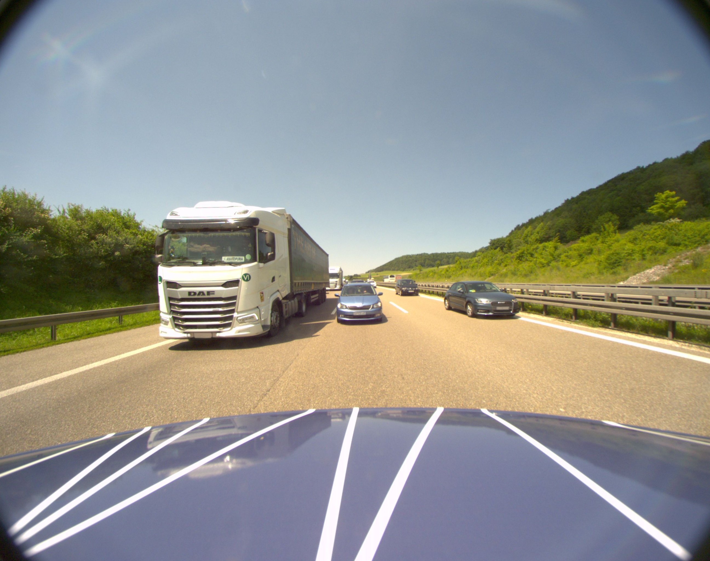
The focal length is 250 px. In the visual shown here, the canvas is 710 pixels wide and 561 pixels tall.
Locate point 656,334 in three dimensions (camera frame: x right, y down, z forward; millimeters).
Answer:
(7720, 1309, 6402)

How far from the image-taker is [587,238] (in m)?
43.5

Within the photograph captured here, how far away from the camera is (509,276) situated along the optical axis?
167 feet

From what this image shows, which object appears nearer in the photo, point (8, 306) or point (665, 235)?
point (8, 306)

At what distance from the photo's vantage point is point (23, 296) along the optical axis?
32.5ft

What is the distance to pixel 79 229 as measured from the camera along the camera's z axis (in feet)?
41.6

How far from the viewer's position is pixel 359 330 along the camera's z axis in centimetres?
820

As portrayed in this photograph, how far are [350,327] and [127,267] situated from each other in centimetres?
1358

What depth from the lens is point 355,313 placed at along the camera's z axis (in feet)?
27.8

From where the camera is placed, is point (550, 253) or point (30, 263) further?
point (550, 253)

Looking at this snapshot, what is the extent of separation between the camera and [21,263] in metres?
9.62

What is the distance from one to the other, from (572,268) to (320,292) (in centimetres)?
4108

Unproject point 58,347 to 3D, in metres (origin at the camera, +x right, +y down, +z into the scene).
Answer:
(-8.22, 1.77, 6.89)

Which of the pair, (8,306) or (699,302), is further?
(8,306)

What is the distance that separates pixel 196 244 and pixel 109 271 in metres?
10.9

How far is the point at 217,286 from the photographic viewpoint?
18.5 ft

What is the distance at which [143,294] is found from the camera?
50.1 feet

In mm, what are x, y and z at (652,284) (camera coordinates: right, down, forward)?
(29127, 108, 24514)

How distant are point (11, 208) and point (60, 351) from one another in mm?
7984

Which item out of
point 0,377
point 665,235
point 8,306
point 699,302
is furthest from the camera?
point 665,235

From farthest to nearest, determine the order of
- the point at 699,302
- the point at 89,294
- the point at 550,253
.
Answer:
the point at 550,253, the point at 89,294, the point at 699,302

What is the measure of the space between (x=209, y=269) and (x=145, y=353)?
279 cm

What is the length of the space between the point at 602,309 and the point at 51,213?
71.9ft
